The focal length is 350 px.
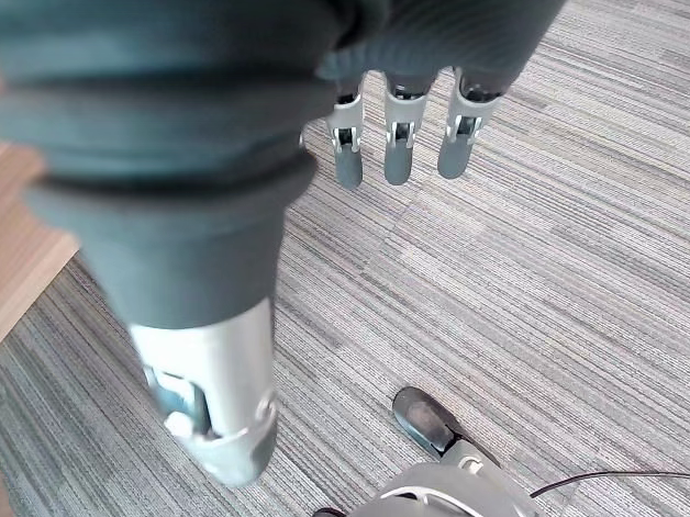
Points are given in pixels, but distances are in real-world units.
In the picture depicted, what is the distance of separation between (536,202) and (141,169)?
676mm

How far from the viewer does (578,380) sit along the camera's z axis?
0.52 metres

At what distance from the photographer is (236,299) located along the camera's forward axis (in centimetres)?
6.4

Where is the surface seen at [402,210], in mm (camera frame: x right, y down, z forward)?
(103, -86, 635)

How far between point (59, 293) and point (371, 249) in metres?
0.65

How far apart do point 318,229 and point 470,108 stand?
0.51 meters

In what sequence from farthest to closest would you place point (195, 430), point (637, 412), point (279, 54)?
point (637, 412), point (195, 430), point (279, 54)

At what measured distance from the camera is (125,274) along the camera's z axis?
0.06 m

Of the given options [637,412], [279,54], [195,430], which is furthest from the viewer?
[637,412]

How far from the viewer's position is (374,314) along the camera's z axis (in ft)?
1.89

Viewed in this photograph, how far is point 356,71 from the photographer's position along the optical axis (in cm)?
8.7

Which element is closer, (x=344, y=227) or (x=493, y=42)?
(x=493, y=42)

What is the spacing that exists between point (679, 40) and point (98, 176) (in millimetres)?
1060

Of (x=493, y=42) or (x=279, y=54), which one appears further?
(x=493, y=42)

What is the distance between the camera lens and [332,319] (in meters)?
0.58

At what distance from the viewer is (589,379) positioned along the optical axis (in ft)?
1.70

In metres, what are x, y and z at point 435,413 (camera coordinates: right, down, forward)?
(0.134, 0.230, 0.513)

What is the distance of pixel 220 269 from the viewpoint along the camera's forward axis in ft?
0.19

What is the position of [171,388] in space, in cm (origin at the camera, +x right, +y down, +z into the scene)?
(-3.5, 2.6, 6.8)

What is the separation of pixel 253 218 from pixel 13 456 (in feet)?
2.98

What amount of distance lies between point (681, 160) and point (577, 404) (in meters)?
0.46

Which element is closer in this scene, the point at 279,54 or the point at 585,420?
the point at 279,54

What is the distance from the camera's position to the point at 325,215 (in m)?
0.64
